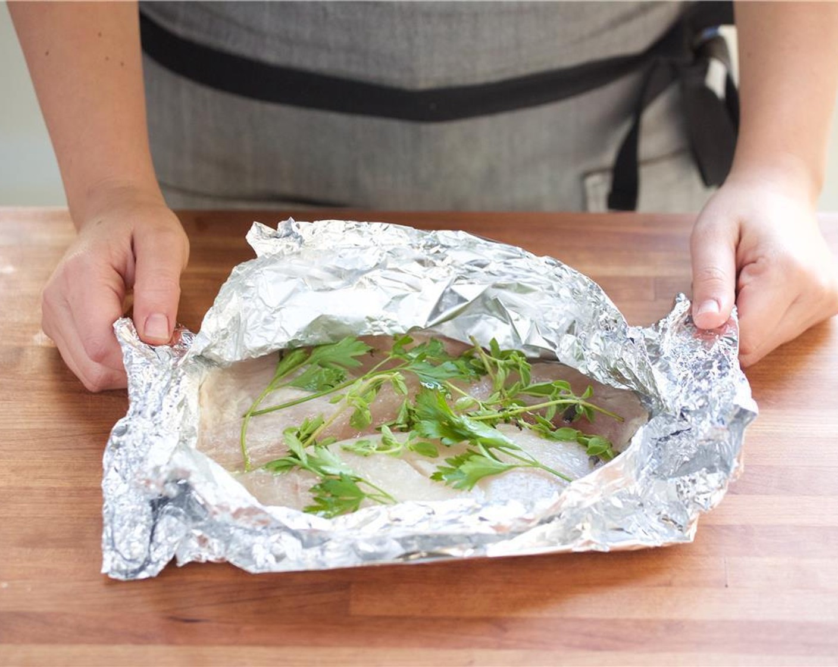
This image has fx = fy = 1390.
* **length estimate for the raw fish fillet at pixel <389, 468>:** 20.7 cm
